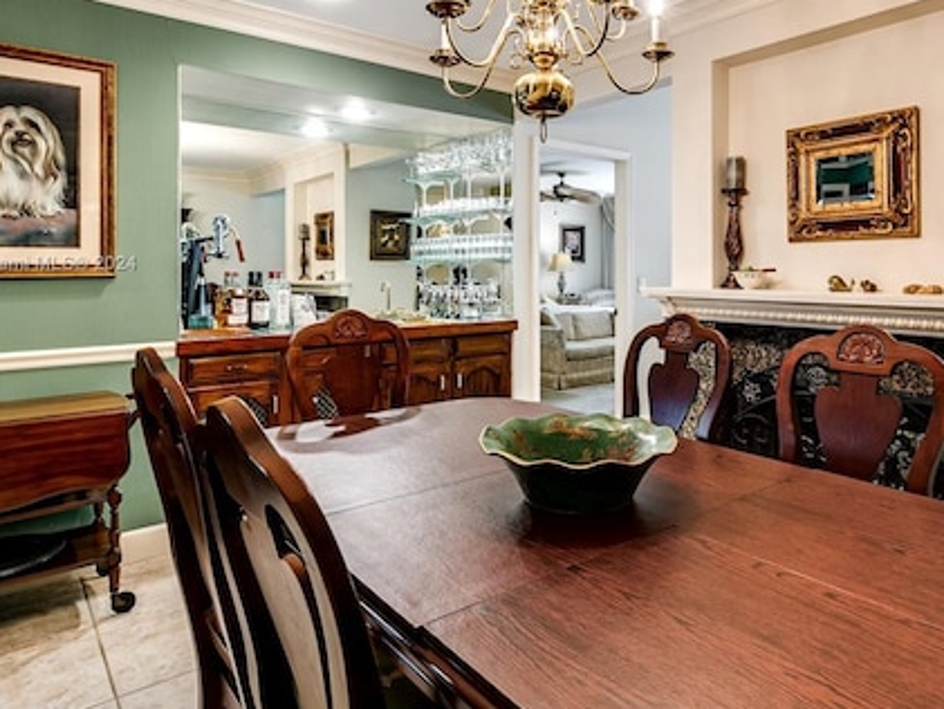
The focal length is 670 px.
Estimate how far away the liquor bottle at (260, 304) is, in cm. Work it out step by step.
Edges: (258, 271), (259, 330)
True span: about 31.9 cm
Span in the image = sqrt((259 - 258)^2 + (330 - 271)^2) = 59 px
Depth = focal length * true span / span in the image = 670 * 31.9 / 59 = 362.3 cm
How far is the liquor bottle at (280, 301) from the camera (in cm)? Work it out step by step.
Edges: (277, 271), (281, 330)
True span: about 33.7 cm
Span in the image = sqrt((281 - 277)^2 + (330 - 271)^2) = 59 px
Depth = focal length * true span / span in the image = 670 * 33.7 / 59 = 382.7 cm
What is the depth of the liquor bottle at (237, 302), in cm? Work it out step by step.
Edges: (236, 269), (237, 327)
True span: about 31.0 cm
Span in the image = sqrt((237 - 236)^2 + (327 - 269)^2) = 58 px
Depth = focal length * true span / span in the image = 670 * 31.0 / 58 = 358.1 cm
